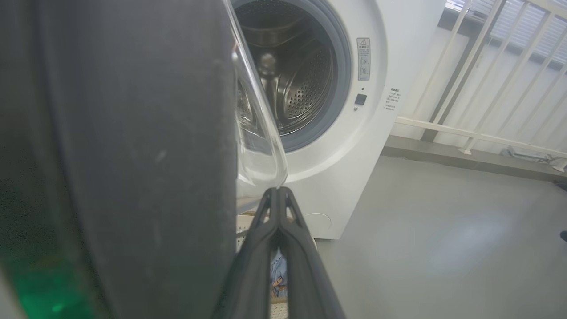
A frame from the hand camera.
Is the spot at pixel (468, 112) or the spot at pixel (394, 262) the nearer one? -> the spot at pixel (394, 262)
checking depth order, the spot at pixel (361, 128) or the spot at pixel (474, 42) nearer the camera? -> the spot at pixel (361, 128)
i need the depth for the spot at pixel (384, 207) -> ~91.7 centimeters
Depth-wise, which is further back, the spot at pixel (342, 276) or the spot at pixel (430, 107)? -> the spot at pixel (430, 107)
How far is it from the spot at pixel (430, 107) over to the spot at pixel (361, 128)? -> ~124.0 centimeters
